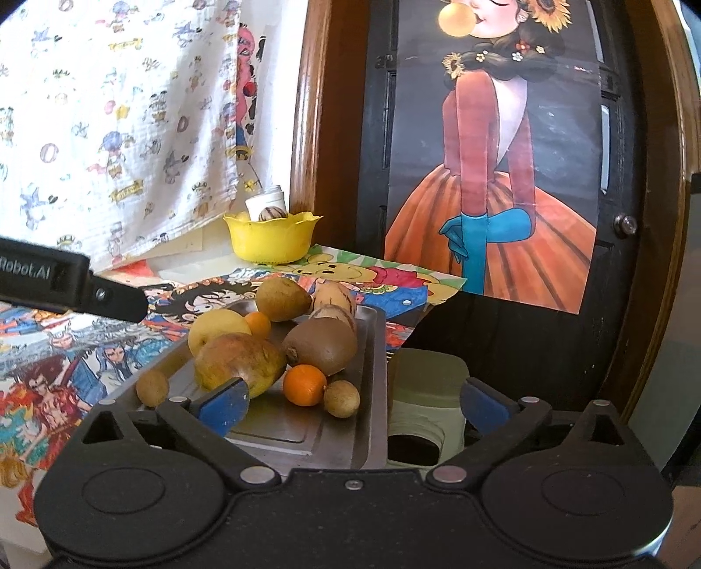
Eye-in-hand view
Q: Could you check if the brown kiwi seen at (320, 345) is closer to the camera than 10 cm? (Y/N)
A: N
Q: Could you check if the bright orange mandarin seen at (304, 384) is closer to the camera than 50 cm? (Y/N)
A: Y
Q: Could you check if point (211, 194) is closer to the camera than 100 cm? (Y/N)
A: Y
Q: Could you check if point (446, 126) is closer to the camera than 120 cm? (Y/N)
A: Y
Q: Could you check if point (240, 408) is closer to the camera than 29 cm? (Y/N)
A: Y
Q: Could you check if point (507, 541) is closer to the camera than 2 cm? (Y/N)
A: N
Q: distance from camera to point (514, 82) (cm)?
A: About 66.2 cm
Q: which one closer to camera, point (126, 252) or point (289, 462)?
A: Point (289, 462)
